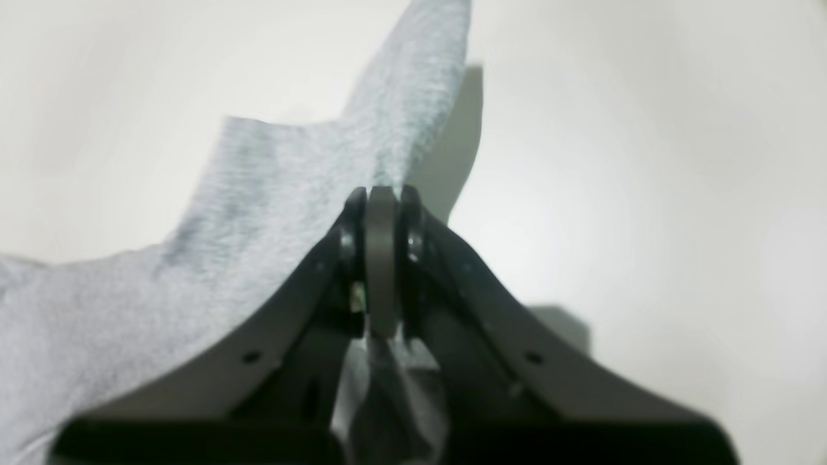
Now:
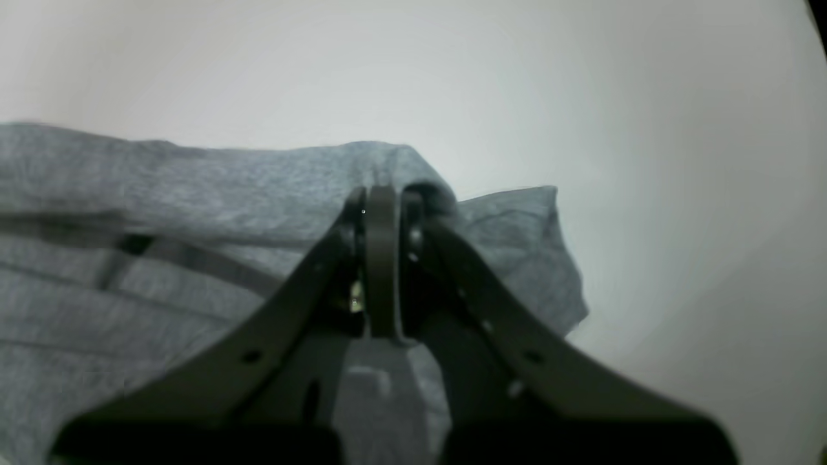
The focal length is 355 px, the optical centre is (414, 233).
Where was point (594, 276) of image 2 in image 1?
out of view
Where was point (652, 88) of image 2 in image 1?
out of view
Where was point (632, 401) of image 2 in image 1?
on the gripper
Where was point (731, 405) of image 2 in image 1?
out of view
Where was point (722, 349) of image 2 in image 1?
out of view
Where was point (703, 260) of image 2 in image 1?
out of view
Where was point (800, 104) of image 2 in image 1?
out of view
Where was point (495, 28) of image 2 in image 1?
[519, 179]
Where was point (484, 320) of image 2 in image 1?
on the gripper
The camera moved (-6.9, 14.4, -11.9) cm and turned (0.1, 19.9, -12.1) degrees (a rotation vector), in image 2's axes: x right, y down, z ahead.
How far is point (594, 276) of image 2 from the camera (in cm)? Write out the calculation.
Same point in image 1: out of view, so can't triangulate
Depth by eye ≈ 25.2 cm
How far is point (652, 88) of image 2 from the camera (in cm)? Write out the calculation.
Same point in image 1: out of view, so can't triangulate
Depth by eye ≈ 29.0 cm
